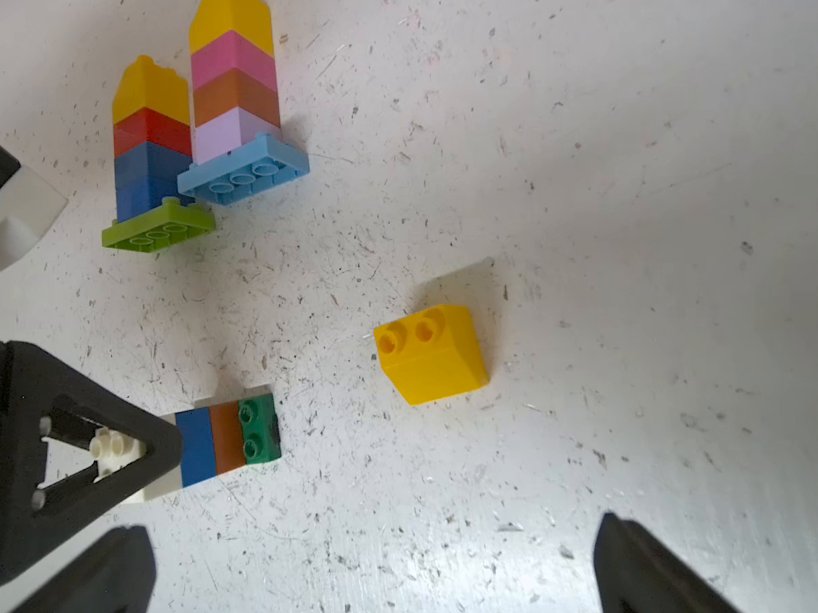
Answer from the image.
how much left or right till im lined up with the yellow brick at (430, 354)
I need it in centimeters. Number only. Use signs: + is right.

2.4

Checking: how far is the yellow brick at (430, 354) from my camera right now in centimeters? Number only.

17.3

